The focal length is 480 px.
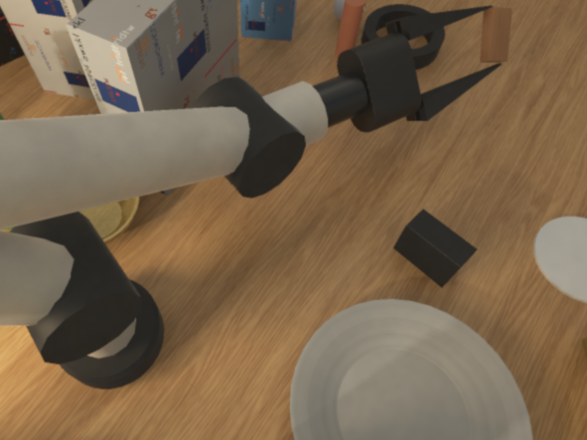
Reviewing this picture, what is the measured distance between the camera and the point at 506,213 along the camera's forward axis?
0.545 meters

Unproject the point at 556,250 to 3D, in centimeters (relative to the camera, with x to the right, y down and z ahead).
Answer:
(26.4, 3.1, 52.1)

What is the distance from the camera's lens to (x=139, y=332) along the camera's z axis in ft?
1.348

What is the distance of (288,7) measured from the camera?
615 mm

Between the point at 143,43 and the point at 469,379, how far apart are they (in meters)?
0.397

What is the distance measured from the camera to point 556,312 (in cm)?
49.2

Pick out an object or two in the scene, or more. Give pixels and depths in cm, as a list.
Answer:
- coaster (586, 260): 51.8 cm
- box (159, 37): 37.7 cm
- cylinder (350, 22): 59.7 cm

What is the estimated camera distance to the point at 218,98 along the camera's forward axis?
40.2 centimetres

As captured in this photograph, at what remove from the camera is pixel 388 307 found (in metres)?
0.459

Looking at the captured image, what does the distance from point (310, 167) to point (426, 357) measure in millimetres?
235

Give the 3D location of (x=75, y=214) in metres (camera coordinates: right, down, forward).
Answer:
(-0.160, -0.004, 0.334)

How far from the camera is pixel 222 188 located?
1.752ft

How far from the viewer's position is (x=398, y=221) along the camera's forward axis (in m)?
0.529

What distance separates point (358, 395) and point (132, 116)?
304mm
